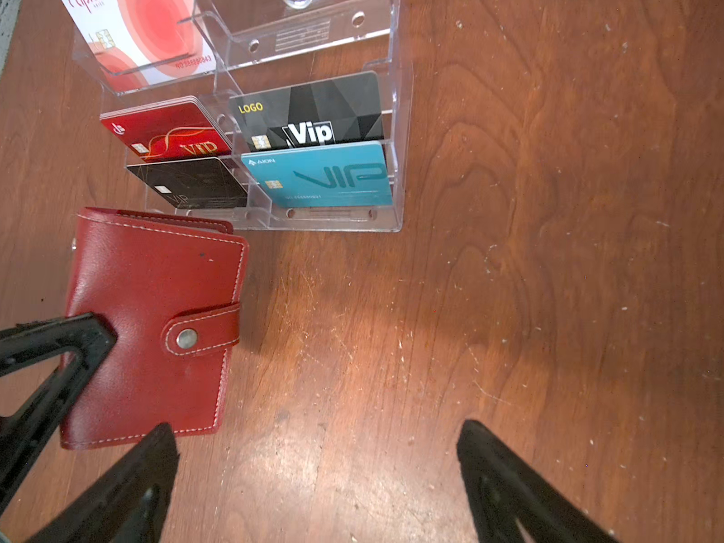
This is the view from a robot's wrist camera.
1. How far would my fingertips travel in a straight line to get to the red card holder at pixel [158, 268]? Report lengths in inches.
Approx. 4.0 in
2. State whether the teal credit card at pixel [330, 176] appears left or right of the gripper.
Right
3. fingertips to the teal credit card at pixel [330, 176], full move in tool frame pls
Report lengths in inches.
Right: 0.4 in, up: 1.9 in, forward: 4.9 in
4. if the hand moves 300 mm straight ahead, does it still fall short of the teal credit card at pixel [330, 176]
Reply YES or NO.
NO
